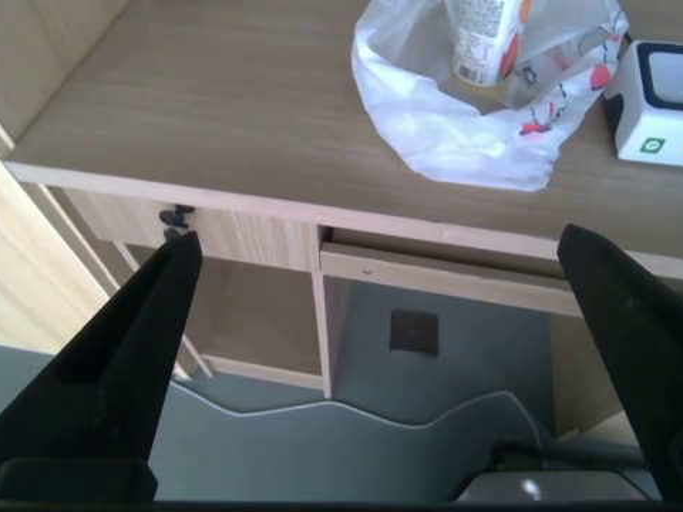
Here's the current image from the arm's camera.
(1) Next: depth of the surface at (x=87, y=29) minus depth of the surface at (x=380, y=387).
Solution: -51.0 centimeters
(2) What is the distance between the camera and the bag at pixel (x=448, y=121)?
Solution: 41.0 centimeters
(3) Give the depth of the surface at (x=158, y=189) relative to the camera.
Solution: 46.2 centimeters
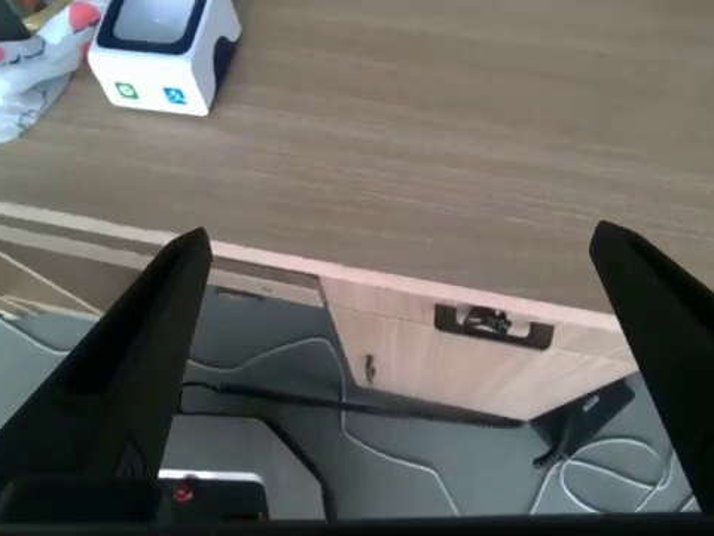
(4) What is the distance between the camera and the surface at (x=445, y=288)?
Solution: 36.9 centimeters
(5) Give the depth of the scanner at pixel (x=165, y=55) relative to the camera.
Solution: 39.4 centimeters
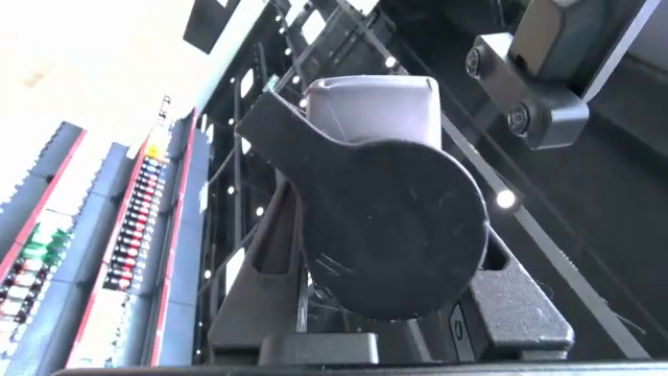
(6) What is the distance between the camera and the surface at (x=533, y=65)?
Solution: 18.3 centimeters
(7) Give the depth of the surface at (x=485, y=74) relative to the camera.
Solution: 21.7 centimeters
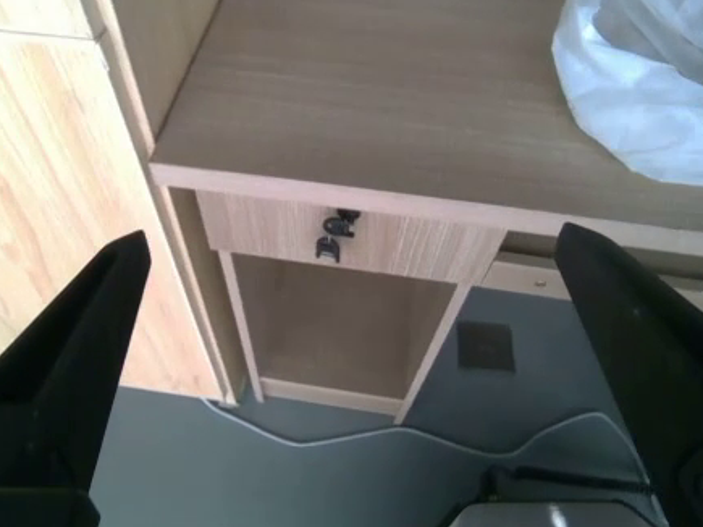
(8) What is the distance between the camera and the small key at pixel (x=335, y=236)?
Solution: 52.2 centimeters
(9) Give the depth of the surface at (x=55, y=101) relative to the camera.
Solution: 40.9 centimeters
